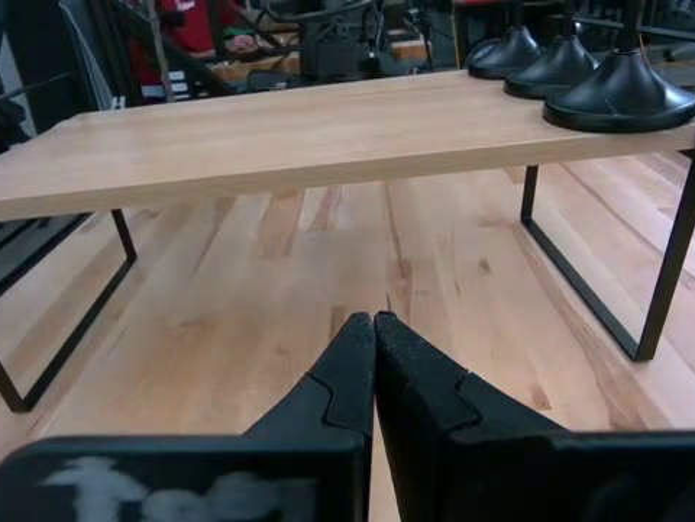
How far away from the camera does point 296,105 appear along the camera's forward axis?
1.099ft

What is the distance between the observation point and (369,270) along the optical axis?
1.355 ft

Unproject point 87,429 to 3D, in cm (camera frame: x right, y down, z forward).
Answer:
(-16.1, 10.4, 28.7)

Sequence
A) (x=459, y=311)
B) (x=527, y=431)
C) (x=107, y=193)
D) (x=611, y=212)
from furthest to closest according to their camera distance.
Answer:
(x=611, y=212), (x=459, y=311), (x=107, y=193), (x=527, y=431)

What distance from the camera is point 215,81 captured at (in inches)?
26.15

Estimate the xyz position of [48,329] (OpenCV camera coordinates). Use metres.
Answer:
(-0.246, 0.056, 0.380)

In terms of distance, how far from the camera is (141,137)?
0.304m

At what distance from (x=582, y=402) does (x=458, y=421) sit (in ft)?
0.817

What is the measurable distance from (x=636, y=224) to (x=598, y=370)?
0.204 meters

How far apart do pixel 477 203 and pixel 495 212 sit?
0.088 ft

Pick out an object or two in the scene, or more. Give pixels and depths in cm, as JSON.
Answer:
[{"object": "shelf", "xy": [252, 138], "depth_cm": 27.4}]

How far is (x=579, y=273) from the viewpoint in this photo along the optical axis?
0.378 meters

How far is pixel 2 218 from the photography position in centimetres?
23.3

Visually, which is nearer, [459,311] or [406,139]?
[406,139]

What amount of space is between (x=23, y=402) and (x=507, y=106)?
35.9 cm

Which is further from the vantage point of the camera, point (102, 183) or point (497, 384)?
point (497, 384)

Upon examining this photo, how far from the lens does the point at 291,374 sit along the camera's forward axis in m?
0.314

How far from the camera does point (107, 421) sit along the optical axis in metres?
0.293
